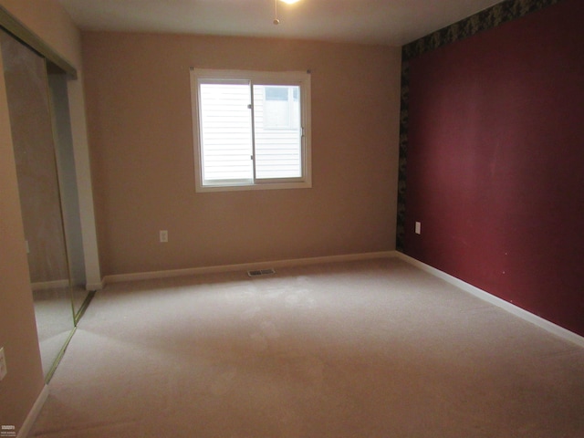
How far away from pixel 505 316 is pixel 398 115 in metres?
2.40

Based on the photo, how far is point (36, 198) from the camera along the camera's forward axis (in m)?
2.24

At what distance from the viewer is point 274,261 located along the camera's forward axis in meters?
4.11

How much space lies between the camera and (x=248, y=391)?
78.5 inches

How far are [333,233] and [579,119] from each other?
8.08 ft

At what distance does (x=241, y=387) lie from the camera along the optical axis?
2.03 meters

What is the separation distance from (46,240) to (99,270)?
121 cm

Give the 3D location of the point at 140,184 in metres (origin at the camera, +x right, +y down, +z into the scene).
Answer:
(-1.48, -0.34, 3.65)

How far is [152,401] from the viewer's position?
1.93 m

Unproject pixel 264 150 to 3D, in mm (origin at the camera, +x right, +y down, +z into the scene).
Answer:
(-295, -731, 3939)

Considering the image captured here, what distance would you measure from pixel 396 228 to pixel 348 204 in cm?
70

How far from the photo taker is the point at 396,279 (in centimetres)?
370

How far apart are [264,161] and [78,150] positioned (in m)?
1.73

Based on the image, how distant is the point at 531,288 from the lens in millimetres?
2768

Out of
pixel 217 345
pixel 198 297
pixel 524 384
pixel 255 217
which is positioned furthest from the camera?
pixel 255 217

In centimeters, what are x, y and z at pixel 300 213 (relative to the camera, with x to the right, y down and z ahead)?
(10, -6, 412)

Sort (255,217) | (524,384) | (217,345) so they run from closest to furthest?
(524,384) < (217,345) < (255,217)

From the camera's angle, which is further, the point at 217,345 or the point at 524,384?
the point at 217,345

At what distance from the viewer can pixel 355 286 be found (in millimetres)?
3506

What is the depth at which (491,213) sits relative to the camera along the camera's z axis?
3.09 m

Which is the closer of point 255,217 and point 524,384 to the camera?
point 524,384

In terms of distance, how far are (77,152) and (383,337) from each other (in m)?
2.96
